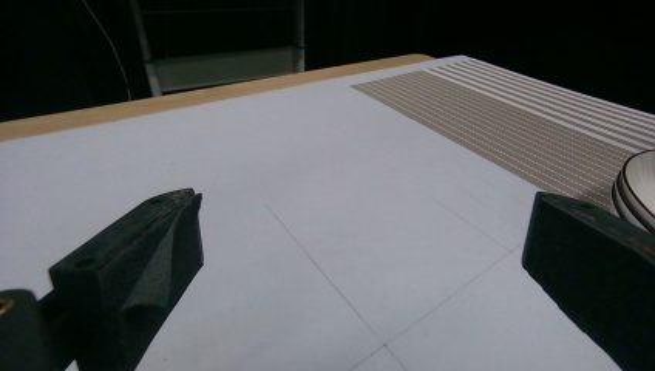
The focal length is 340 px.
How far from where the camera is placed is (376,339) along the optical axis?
0.582 ft

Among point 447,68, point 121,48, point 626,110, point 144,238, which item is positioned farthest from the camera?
point 121,48

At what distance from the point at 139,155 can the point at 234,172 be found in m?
0.093

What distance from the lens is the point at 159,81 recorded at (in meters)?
1.460

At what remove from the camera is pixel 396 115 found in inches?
15.89

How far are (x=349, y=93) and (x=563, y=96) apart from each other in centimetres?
31.0

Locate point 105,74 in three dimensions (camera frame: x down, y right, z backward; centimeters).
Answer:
(-45.0, -90.1, -135.6)

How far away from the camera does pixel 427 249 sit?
0.762 ft

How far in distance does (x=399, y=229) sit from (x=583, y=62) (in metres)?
0.666

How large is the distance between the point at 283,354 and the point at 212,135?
0.794 ft

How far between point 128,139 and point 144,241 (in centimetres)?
30.9

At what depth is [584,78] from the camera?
65.1 cm

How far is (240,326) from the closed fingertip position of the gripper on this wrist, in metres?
0.111

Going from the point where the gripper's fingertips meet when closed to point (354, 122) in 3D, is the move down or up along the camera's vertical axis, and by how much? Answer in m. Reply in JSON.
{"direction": "up", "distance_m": 0.077}

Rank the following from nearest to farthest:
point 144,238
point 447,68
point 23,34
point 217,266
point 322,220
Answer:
point 144,238, point 217,266, point 322,220, point 447,68, point 23,34

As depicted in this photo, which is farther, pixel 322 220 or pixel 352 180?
pixel 352 180

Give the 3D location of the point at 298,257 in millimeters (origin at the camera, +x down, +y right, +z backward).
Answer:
(48, -18, -220)

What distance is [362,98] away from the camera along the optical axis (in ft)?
1.442

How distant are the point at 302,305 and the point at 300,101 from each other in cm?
29.0

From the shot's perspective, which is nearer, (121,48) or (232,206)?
(232,206)

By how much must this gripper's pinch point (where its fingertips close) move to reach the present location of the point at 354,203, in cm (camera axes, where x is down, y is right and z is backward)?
(0.8, 1.2, -15.6)

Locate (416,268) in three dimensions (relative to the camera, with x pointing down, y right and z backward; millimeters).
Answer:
(54, 59, -218)

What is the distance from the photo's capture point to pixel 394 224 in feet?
0.822

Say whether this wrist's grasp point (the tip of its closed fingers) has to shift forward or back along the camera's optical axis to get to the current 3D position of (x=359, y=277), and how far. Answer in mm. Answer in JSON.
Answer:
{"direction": "forward", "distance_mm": 97}

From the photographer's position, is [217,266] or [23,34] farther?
[23,34]

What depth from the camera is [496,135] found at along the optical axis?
1.221 ft

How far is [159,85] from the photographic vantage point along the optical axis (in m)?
1.470
